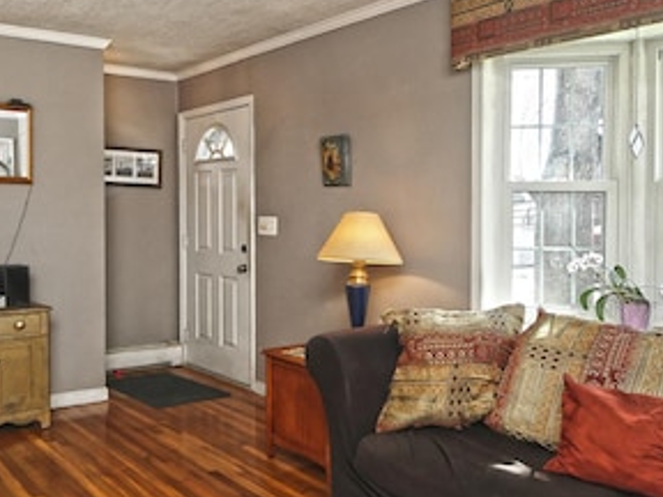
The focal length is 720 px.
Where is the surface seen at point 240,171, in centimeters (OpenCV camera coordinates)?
(-66, -55, 509)

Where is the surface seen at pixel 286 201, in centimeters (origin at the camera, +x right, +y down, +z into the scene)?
(-31, -31, 472)

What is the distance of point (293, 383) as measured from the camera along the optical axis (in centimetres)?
348

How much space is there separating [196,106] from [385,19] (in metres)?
2.00

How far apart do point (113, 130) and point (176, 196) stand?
0.72m

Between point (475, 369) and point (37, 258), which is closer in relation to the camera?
point (475, 369)

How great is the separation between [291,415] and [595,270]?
155cm

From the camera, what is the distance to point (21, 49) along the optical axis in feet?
14.1

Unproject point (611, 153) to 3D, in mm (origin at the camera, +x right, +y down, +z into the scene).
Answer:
(1229, -424, 3460)

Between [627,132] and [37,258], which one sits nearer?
[627,132]

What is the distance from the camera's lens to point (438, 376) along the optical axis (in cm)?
269

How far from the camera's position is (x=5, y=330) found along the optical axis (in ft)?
12.7

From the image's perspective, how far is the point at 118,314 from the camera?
215 inches

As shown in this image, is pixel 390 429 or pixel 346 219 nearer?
pixel 390 429

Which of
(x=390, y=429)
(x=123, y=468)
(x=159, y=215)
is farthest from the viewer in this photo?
(x=159, y=215)

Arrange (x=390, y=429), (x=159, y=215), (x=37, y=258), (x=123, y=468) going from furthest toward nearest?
(x=159, y=215)
(x=37, y=258)
(x=123, y=468)
(x=390, y=429)

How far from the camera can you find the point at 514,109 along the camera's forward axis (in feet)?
12.0

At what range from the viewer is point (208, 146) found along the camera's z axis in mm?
5448

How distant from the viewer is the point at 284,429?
3.53m

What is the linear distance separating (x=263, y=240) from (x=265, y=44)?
1.30 metres

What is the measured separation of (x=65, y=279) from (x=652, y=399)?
3.48 meters

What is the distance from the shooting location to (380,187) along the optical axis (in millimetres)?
4063

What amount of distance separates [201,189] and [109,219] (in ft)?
2.47
